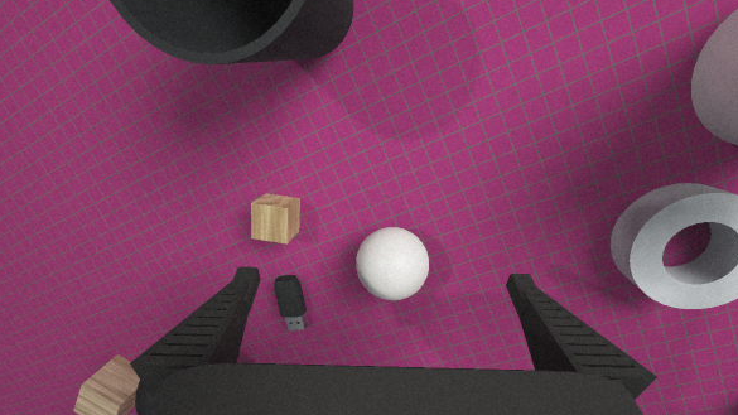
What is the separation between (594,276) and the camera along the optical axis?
0.652ft

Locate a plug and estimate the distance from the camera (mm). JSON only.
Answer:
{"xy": [290, 302], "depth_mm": 222}

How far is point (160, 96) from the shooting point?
205mm

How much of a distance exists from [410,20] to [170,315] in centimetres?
25.4

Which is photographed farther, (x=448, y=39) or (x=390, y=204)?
(x=390, y=204)

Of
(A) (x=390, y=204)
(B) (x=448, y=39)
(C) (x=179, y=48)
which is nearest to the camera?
(C) (x=179, y=48)

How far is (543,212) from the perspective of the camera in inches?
7.58

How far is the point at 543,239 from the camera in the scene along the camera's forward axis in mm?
197

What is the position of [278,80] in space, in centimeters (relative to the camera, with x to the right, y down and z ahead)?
(-5.1, -7.1, 19.2)

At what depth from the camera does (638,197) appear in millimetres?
183

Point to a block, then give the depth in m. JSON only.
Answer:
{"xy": [275, 218], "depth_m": 0.193}

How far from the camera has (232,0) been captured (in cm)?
15.5

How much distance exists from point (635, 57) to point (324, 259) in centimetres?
19.1

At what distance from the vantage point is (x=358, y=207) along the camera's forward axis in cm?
20.7

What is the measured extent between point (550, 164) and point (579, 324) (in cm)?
9.6

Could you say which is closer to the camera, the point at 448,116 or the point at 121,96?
the point at 448,116

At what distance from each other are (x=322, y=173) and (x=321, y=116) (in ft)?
0.11

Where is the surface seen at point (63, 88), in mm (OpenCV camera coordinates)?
(-192, -74, 213)

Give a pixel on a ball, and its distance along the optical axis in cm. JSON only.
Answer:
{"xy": [392, 264], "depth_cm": 17.3}

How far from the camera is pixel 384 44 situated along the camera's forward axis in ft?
0.59
